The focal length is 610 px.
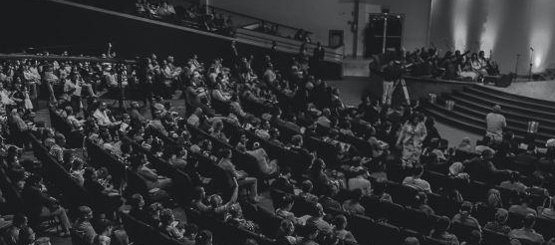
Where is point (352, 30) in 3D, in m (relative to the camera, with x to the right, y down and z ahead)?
(2.78, -3.44, 23.01)

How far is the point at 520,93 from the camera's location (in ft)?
54.3

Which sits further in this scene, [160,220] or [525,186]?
[525,186]

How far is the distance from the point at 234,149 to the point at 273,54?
438 inches

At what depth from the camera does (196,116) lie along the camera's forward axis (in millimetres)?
12374

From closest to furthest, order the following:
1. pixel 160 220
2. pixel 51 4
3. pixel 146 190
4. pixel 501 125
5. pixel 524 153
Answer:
pixel 160 220 < pixel 146 190 < pixel 524 153 < pixel 501 125 < pixel 51 4

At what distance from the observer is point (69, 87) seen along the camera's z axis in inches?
599

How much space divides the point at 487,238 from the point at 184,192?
13.7ft

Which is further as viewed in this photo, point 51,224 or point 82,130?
point 82,130

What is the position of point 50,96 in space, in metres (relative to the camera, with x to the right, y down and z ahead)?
(-5.60, -0.65, 14.89)

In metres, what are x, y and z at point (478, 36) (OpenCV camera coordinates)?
(6.52, -2.80, 20.22)

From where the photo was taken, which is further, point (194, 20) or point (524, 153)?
point (194, 20)

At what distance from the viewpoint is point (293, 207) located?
8.45 metres

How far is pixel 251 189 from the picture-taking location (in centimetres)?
1007

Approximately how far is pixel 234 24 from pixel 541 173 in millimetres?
16048

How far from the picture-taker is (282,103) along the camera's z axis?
15505 millimetres

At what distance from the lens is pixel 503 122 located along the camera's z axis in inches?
511

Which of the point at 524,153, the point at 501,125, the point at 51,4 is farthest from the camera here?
the point at 51,4

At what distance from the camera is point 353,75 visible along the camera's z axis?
2233cm

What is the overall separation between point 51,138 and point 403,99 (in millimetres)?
10327

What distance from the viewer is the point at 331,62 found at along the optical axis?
70.3ft

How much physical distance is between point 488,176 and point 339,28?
550 inches

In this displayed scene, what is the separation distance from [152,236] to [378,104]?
11109 millimetres
